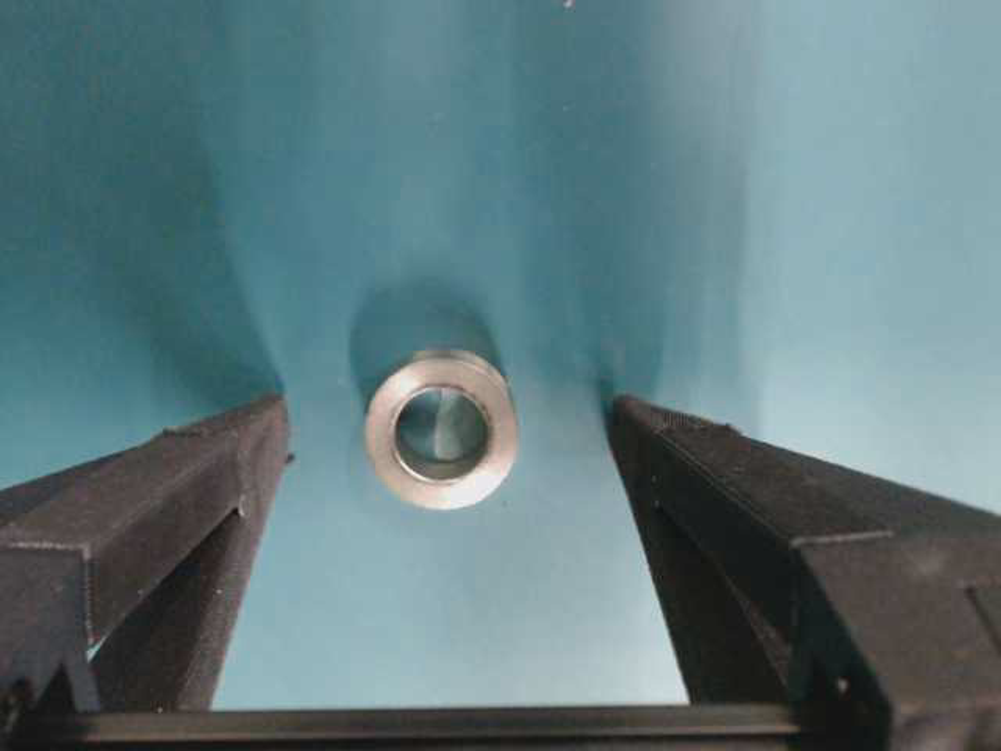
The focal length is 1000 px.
### Find the distance between the washer and the camera.
Its depth is about 14.6 cm.

